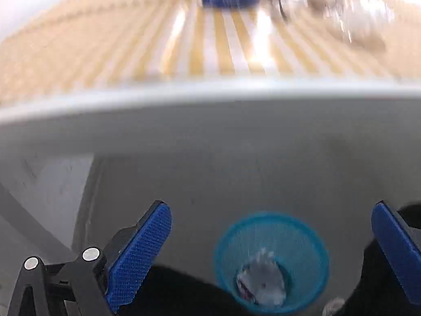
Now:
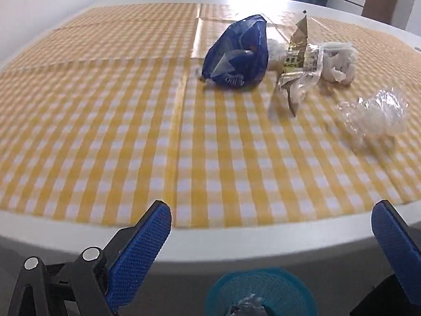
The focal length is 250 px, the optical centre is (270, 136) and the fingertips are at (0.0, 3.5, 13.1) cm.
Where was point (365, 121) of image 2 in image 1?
[353, 20]
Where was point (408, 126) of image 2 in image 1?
[399, 41]
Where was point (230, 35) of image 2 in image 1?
out of view
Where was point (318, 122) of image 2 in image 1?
[311, 29]
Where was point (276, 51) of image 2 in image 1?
out of view
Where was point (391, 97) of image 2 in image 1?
[376, 2]
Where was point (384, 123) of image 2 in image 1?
[370, 20]
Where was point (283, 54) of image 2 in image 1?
out of view
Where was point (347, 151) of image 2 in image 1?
[340, 45]
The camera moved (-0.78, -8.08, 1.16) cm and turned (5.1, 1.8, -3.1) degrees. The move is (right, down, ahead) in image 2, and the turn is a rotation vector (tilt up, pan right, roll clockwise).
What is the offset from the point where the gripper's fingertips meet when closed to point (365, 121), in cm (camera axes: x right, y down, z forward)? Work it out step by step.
Same point in image 1: (353, 20)
Lens distortion: too large to triangulate
Depth by eye ≈ 24.3 cm
Right of the camera ≈ 9.7 cm
Down from the camera ≈ -1.5 cm
Offset = (right, down, depth) − fingertips = (9.7, -1.5, 24.3) − (0.0, 3.5, 13.1) = (9.7, -5.0, 11.2) cm
Between the fingers? no
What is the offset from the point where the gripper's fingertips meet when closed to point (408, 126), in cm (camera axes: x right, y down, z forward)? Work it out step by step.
Same point in image 1: (399, 41)
Lens distortion: too large to triangulate
Depth by eye ≈ 29.8 cm
Right of the camera ≈ 18.4 cm
Down from the camera ≈ -1.2 cm
Offset = (right, down, depth) − fingertips = (18.4, -1.2, 29.8) − (0.0, 3.5, 13.1) = (18.4, -4.7, 16.7) cm
Between the fingers? no
